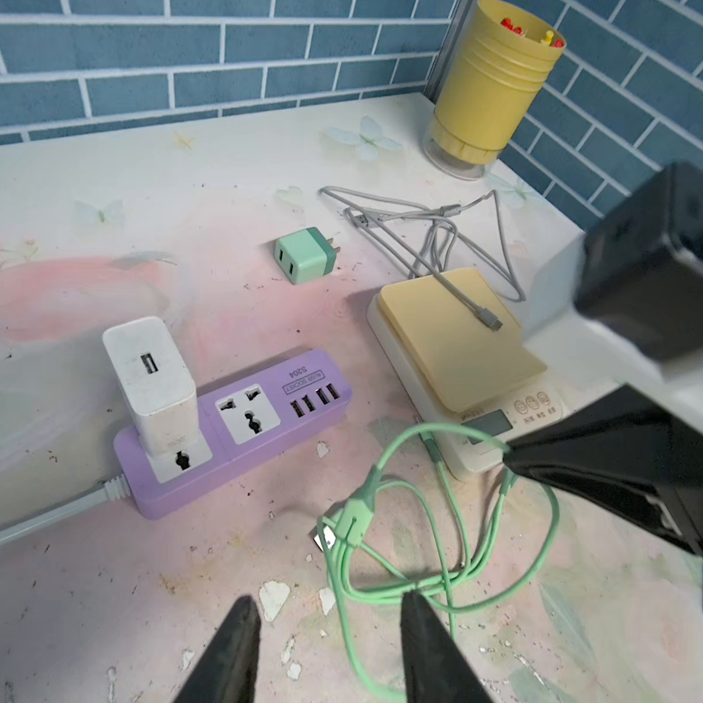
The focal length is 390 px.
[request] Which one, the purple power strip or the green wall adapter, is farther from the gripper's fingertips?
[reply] green wall adapter
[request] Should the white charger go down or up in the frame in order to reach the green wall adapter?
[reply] up
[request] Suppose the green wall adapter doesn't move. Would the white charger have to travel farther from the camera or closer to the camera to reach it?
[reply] farther
